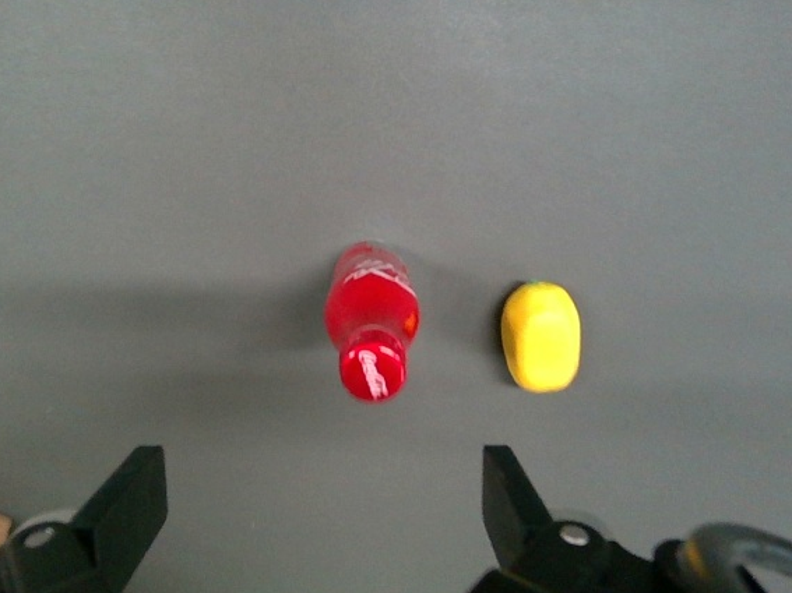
pointing line of jaws within 5 cm of the bottle
Format: JSON
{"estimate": true}

how far ahead along the gripper direction is the bottle
[centimeters] Roughly is fine. Format: JSON
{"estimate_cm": 11}

